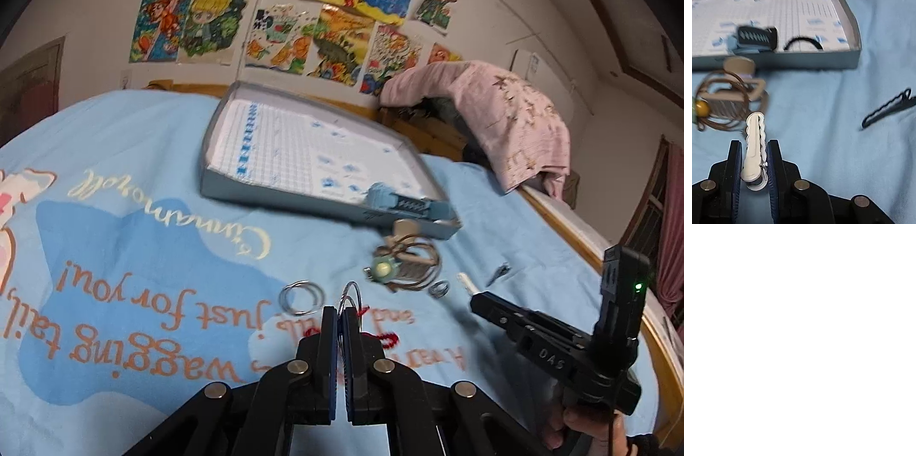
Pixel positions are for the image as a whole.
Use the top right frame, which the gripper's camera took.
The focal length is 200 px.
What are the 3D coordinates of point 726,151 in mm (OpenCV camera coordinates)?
(-59, 32, 148)

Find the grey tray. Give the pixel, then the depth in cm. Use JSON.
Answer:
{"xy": [854, 59], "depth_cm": 22.9}

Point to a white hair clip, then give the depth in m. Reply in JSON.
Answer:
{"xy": [754, 146], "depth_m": 0.121}

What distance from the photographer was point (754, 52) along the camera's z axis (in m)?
0.199

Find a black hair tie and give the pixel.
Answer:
(802,41)

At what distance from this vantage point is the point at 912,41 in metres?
0.234

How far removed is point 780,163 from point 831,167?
0.047m

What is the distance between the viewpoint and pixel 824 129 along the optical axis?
0.163 m

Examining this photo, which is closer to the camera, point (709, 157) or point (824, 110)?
point (709, 157)

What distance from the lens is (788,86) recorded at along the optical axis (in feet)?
0.707

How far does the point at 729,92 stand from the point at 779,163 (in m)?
0.099

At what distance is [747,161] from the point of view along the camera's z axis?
112 mm

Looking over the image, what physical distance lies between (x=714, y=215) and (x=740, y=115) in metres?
0.119

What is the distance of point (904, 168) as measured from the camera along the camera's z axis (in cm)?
11.4

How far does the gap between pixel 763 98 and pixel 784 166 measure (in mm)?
108

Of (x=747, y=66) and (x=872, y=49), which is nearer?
(x=747, y=66)

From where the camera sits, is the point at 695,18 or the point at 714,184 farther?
the point at 695,18

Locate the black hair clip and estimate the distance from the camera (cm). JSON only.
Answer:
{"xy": [891, 108], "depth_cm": 15.7}

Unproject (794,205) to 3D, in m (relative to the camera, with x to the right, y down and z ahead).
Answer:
(-0.002, 0.038, 0.075)

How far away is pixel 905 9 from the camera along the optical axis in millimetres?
298

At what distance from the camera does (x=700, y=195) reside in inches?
2.62
